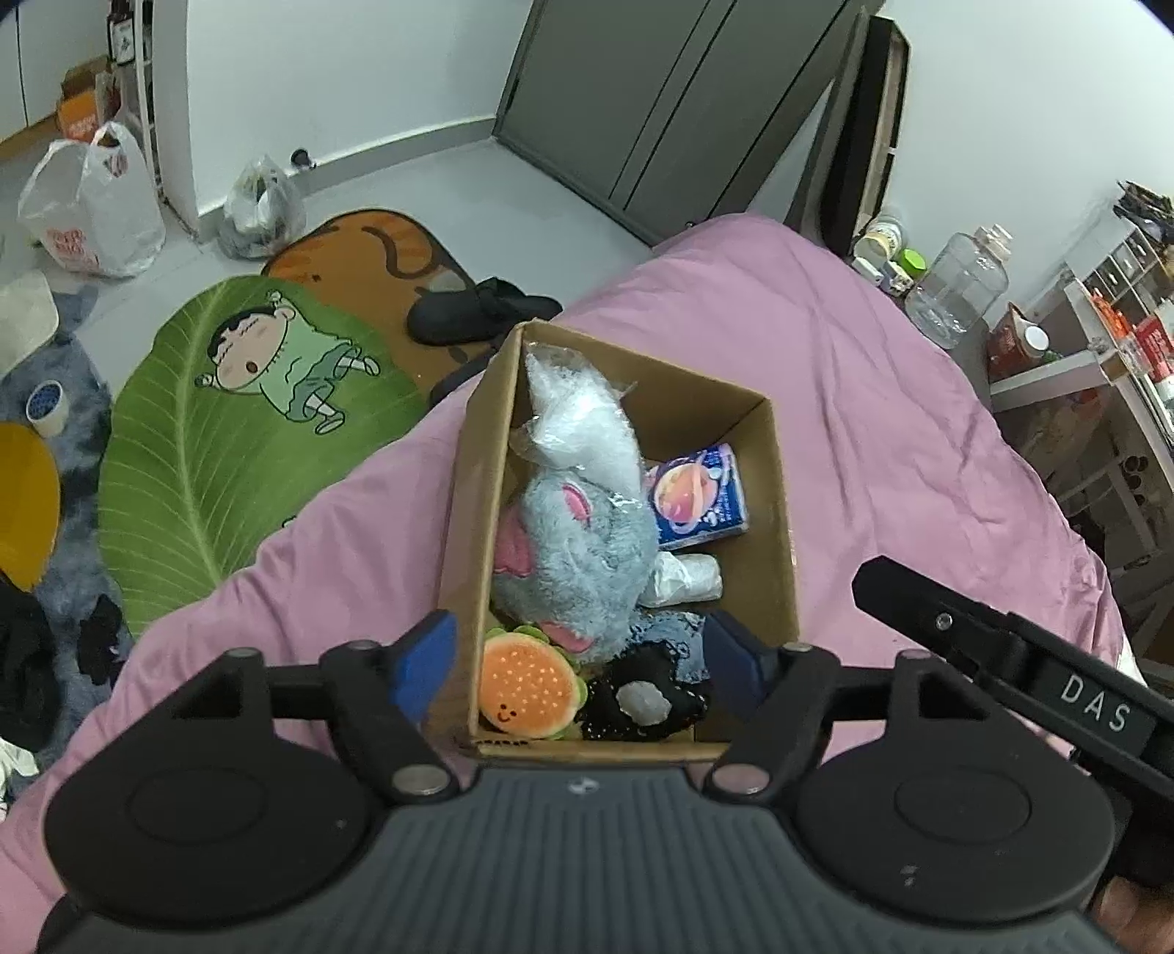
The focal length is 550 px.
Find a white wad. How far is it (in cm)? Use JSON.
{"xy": [687, 580], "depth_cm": 29.1}
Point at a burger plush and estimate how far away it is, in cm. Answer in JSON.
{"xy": [529, 687], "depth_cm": 24.3}
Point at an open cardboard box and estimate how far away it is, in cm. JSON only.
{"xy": [778, 514], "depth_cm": 27.1}
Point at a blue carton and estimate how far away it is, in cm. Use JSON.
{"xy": [698, 500], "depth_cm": 29.7}
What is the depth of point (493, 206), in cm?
120.4
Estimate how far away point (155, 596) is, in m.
0.570
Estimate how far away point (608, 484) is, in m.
0.267
